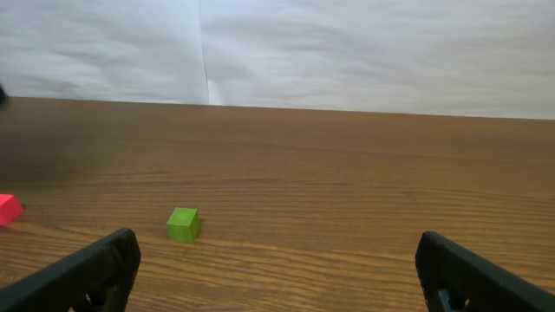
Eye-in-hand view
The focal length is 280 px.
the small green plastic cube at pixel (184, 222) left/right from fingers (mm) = left: 112
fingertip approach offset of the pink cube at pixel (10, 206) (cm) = 16
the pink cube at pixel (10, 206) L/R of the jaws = left
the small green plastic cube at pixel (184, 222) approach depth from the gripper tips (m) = 0.14
